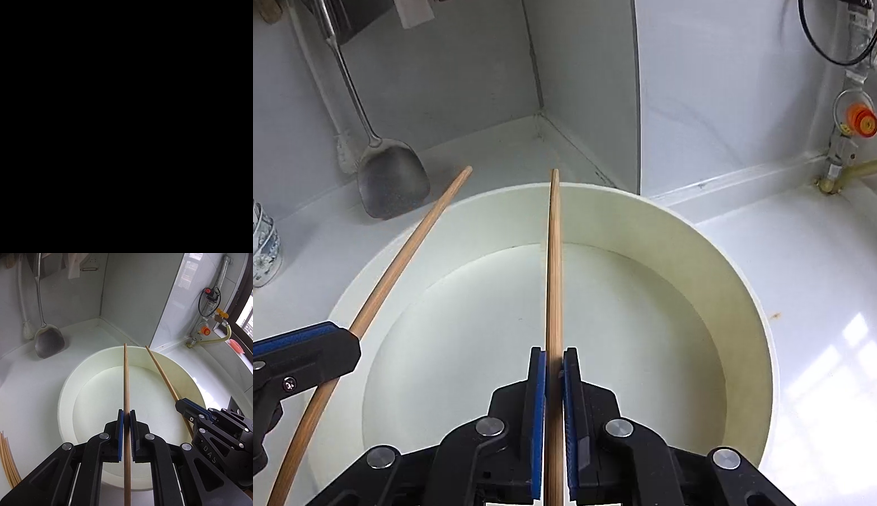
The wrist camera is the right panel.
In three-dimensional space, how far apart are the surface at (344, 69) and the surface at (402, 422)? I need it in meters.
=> About 0.369 meters, straight-line.
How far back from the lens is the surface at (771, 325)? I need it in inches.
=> It's 9.8 inches away.
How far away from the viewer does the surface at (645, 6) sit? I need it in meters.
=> Looks like 0.186 meters.
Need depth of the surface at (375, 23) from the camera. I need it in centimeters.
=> The camera is 30.8 centimeters from the surface at (375, 23).
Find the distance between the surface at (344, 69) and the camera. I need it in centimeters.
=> Roughly 29.1 centimeters from the viewpoint.
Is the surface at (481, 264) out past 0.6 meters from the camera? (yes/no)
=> no
